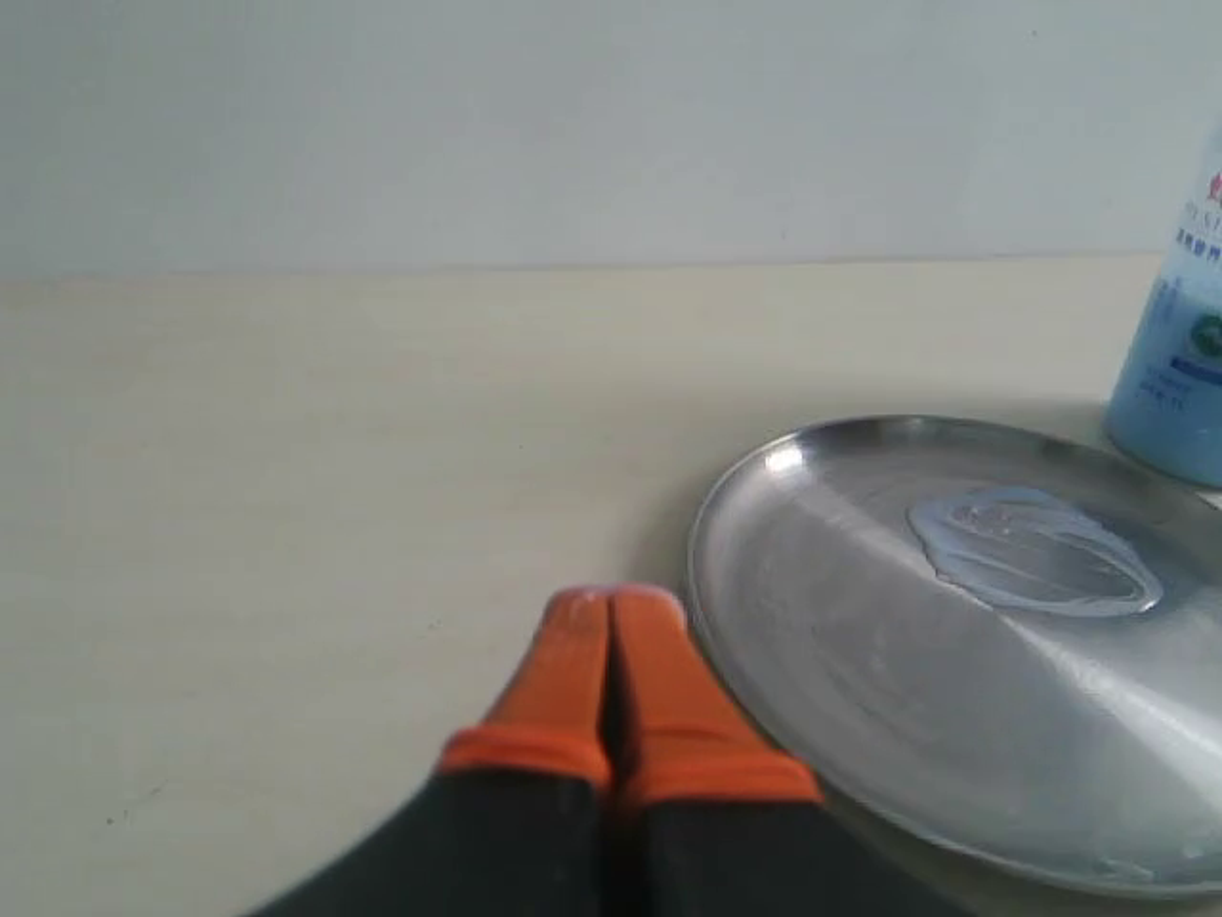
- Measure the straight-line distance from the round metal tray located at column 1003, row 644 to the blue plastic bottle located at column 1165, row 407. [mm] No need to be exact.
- 178 mm
